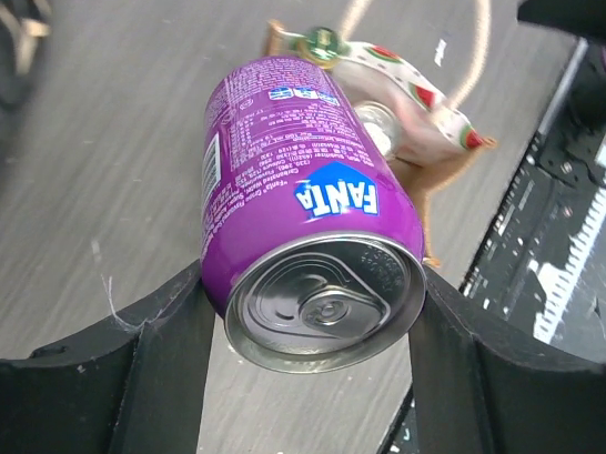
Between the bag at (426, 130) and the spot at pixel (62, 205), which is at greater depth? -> Checking the bag at (426, 130) against the spot at pixel (62, 205), the farther from the camera turns out to be the spot at pixel (62, 205).
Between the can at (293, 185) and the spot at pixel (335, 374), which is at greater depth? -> Checking the can at (293, 185) against the spot at pixel (335, 374), the farther from the camera turns out to be the spot at pixel (335, 374).
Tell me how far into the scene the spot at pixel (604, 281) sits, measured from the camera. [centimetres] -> The spot at pixel (604, 281) has a depth from the camera of 53.3 centimetres.
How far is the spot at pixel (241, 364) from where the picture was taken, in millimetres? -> In camera coordinates, the spot at pixel (241, 364) has a depth of 470 millimetres.
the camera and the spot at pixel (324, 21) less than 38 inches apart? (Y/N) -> Y
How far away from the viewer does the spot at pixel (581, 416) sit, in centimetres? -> From the lens, the spot at pixel (581, 416) is about 5.2 centimetres away.
